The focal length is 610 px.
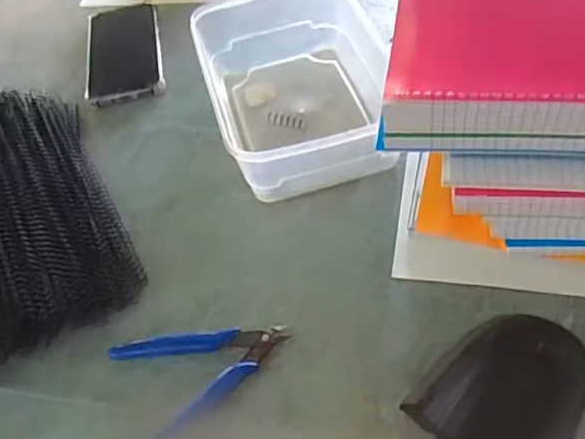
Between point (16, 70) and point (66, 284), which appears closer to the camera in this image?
point (66, 284)

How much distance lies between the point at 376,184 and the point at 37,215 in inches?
11.13

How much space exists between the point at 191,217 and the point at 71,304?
0.116m

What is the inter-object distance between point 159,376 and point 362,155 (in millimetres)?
235

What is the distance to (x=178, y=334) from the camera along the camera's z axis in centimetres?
44.4

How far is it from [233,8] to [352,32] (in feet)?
0.403

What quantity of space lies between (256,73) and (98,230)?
23.5 centimetres

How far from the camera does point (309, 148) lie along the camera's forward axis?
447 millimetres

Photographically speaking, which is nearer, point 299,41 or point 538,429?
point 538,429

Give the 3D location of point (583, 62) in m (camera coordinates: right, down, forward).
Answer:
(0.289, -0.155, 0.590)

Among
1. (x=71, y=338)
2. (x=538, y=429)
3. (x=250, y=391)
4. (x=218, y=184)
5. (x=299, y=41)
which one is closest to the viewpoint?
(x=538, y=429)

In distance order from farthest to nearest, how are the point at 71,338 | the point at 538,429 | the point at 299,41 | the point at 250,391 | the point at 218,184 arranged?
the point at 299,41 > the point at 218,184 > the point at 71,338 > the point at 250,391 > the point at 538,429

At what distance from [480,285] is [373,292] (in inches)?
3.10

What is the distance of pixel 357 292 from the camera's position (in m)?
0.446

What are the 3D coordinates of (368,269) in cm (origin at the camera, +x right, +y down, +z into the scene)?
(5.7, 3.8, 45.8)

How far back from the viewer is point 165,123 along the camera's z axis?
0.604 meters

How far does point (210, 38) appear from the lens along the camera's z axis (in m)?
0.624

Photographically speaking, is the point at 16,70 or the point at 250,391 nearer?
the point at 250,391

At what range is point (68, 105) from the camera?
634 millimetres

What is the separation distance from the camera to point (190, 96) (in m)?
0.626

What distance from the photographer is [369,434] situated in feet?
1.247

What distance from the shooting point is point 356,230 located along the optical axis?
0.486 meters

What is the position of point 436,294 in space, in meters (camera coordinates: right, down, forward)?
(0.105, 0.055, 0.441)
